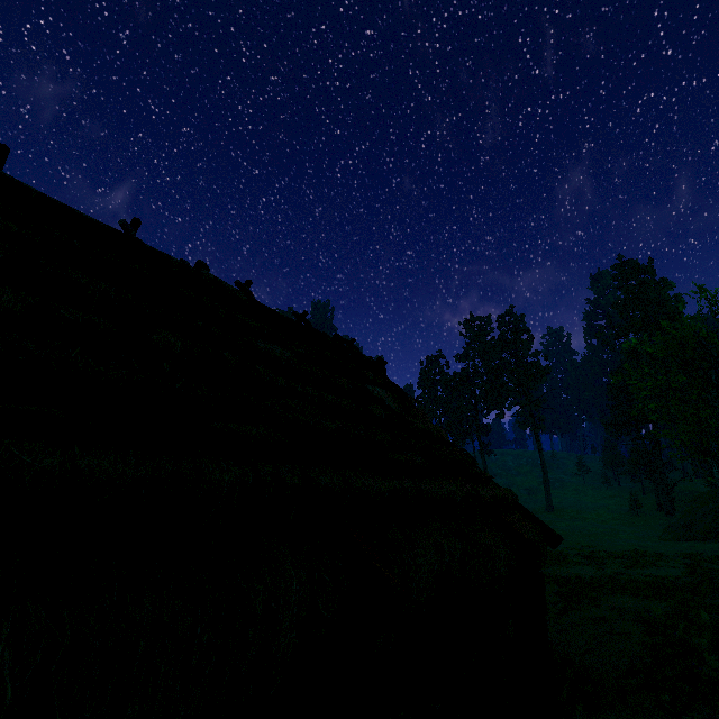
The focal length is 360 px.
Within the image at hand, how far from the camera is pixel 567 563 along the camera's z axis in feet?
70.4

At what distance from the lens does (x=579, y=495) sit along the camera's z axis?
233ft

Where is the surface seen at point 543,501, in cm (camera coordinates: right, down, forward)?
(3577, 2767, 7000)

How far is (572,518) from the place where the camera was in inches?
2101

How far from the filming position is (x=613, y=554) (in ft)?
85.1

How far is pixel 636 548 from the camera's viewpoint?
1200 inches

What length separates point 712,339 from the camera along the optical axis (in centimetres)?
3456

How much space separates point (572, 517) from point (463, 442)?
19625mm

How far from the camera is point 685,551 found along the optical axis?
28.4m

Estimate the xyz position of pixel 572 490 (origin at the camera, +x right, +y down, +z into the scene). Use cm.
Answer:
(4464, 2744, 7538)

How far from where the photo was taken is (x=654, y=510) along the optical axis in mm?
57281

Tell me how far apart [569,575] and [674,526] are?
27714 mm

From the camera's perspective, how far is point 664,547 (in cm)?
3080

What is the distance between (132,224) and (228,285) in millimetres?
1808

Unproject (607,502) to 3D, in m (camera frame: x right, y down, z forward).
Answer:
(43.52, 25.16, 63.16)
